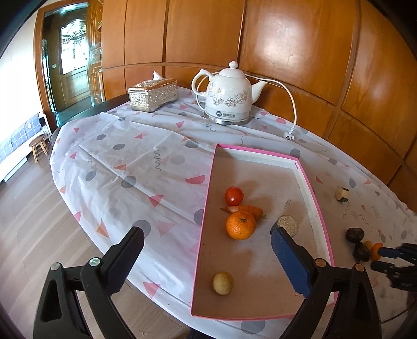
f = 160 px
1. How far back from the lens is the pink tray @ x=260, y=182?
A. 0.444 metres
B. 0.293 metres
B
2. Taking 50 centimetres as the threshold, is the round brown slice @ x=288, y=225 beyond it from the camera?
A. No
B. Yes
A
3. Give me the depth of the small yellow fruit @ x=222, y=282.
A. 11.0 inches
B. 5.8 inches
B
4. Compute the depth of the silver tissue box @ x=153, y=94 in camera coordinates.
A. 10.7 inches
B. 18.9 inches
B
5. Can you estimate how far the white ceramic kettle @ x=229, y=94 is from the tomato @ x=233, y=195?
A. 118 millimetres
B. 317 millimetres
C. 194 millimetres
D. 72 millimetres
B
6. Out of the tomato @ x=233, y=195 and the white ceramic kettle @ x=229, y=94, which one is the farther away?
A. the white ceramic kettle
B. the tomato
A
